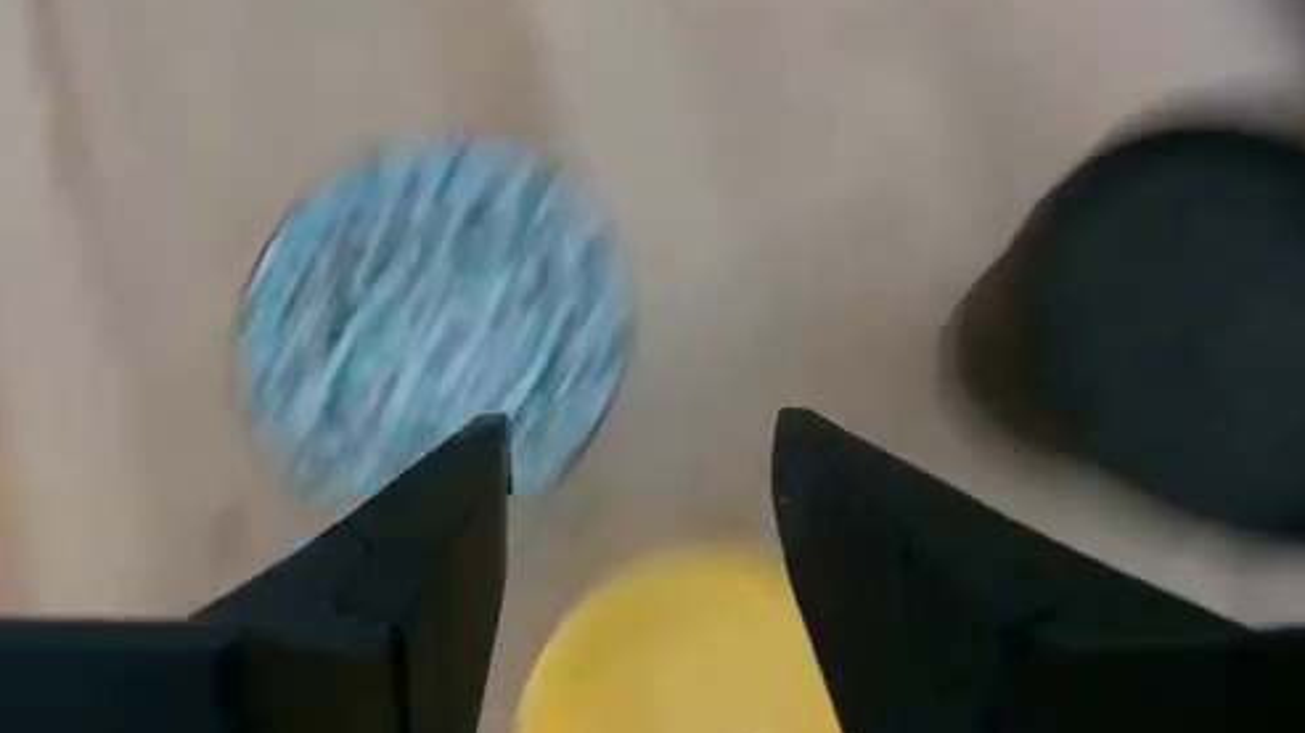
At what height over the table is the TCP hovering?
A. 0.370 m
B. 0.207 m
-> B. 0.207 m
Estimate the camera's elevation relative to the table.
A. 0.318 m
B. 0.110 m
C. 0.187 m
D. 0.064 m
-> A. 0.318 m
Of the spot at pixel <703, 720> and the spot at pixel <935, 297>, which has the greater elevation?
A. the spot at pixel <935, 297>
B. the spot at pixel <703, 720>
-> B. the spot at pixel <703, 720>
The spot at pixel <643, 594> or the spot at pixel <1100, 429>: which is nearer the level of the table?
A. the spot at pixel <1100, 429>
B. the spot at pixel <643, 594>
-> B. the spot at pixel <643, 594>
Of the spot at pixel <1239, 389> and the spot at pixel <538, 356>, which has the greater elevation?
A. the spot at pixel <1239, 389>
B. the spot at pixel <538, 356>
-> A. the spot at pixel <1239, 389>
